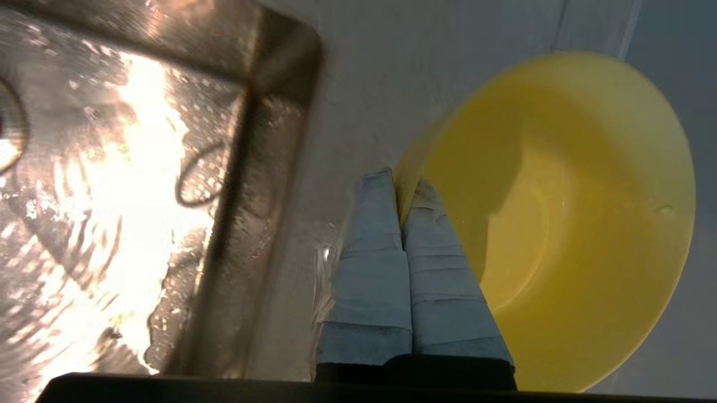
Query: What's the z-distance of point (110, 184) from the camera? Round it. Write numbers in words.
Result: Fourteen inches
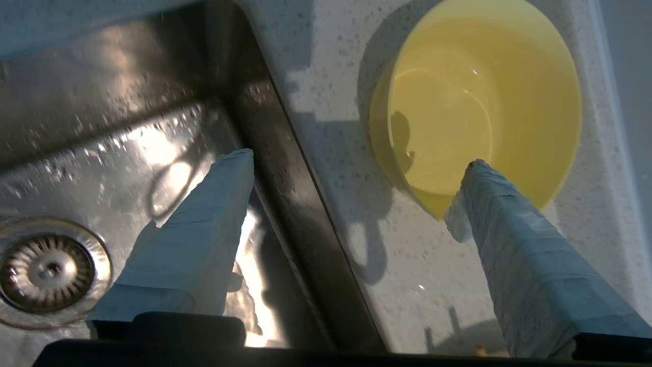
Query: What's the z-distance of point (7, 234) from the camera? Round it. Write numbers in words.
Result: Thirteen inches
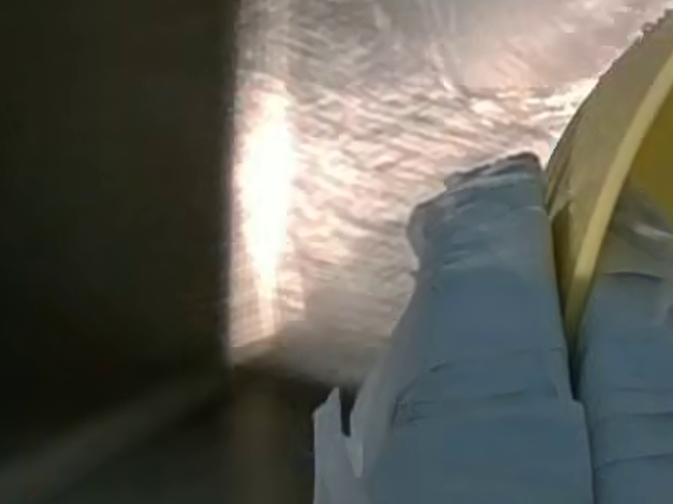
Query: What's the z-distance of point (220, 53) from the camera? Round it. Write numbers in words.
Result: Twenty-one inches
